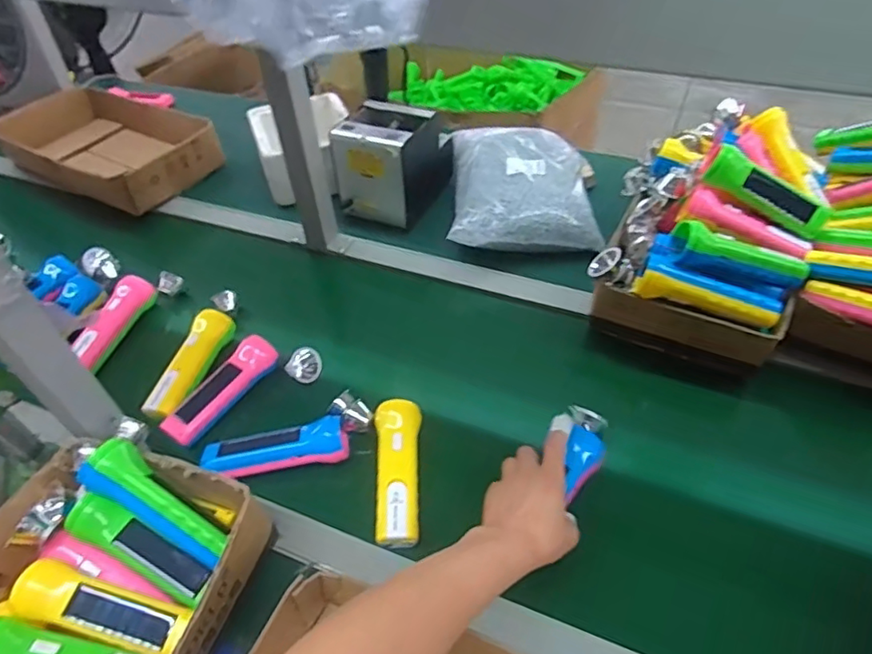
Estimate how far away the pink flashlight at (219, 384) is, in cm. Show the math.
Opposite edges: (269, 343), (172, 440)
Actual span ~ 16.7 cm
Span in pixels = sqrt((269 - 172)**2 + (440 - 343)**2) = 137 px
Focal length ~ 560 px
Depth = focal length * actual span / span in pixels = 560 * 16.7 / 137 = 68.3 cm
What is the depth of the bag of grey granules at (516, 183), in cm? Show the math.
Opposite edges: (446, 238), (604, 239)
Actual span ~ 25.1 cm
Span in pixels = sqrt((604 - 446)**2 + (239 - 238)**2) = 158 px
Depth = focal length * actual span / span in pixels = 560 * 25.1 / 158 = 89.0 cm
